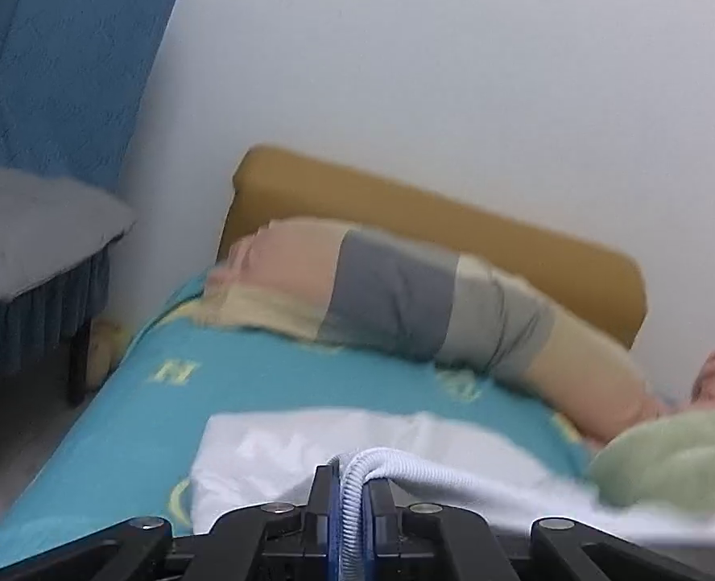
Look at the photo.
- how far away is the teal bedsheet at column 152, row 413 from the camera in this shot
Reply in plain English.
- Roughly 52.1 cm.
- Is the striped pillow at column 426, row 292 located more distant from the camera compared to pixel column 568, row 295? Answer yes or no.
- No
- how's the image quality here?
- it's rather soft and blurry, with dim, flat indoor lighting.
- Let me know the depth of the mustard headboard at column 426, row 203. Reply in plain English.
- Estimated at 110.8 cm.
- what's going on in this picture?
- a black gripper is holding some white ribbed fabric over a bed with a teal sheet, a long color-blocked pillow and a headboard against a plain wall.
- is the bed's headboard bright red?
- no, the headboard is a mustard brown color.
